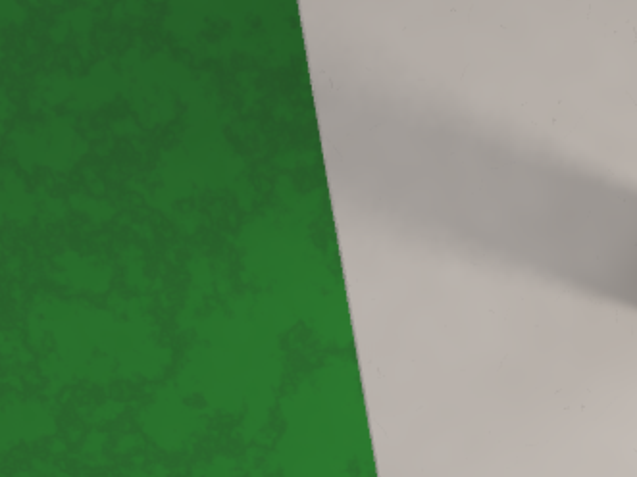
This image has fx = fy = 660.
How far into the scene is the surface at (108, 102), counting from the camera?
Depth: 4.1 feet.
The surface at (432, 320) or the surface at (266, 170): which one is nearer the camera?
It's the surface at (432, 320).
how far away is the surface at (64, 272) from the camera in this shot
Roughly 4.2 feet.
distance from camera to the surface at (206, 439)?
About 4.1 feet.
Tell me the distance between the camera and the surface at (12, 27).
4.2 feet, roughly.
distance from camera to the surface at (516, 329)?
Depth: 1.3 feet.
